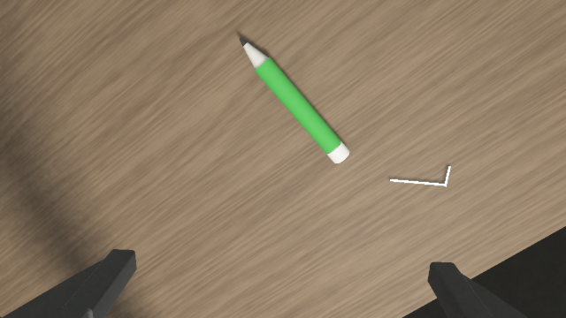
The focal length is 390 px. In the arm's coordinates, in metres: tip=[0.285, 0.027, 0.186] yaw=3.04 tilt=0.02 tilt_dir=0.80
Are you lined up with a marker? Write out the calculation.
Marker: at (296, 103)
Where the gripper would land: (290, 121)
Offset right in the picture ≈ 0.004 m
Offset up in the picture ≈ 0.019 m
Picture right, in the arm's axes = (cos(yaw), sin(yaw)) = (cos(3.04), sin(3.04)) = (-0.995, 0.101)
Picture up, in the arm's axes = (-sin(yaw), cos(yaw)) = (-0.101, -0.995)
Move = offset right * picture right + offset up * picture up = 0.004 * (-0.995, 0.101) + 0.019 * (-0.101, -0.995) = (-0.006, -0.019) m
Target = tip + move = (0.285, 0.027) + (-0.006, -0.019) = (0.279, 0.008) m
Distance to move = sqrt((-0.006)^2 + (-0.019)^2) = 0.01992 m
Lined up (within 0.02 m)? 0.01992 < 0.02, so yes
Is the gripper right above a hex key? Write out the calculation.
Hex key: at (425, 182)
Where the gripper would land: (290, 121)
Offset right in the picture ≈ 0.118 m
Offset up in the picture ≈ -0.048 m
Picture right, in the arm's axes = (cos(yaw), sin(yaw)) = (cos(3.04), sin(3.04)) = (-0.995, 0.101)
Picture up, in the arm's axes = (-sin(yaw), cos(yaw)) = (-0.101, -0.995)
Move = offset right * picture right + offset up * picture up = 0.118 * (-0.995, 0.101) + (-0.048) * (-0.101, -0.995) = (-0.113, 0.060) m
Target = tip + move = (0.285, 0.027) + (-0.113, 0.060) = (0.172, 0.087) m
Distance to move = sqrt((-0.113)^2 + 0.060^2) = 0.128 m
Lined up (within 0.02 m)? 0.128 >= 0.02, so no
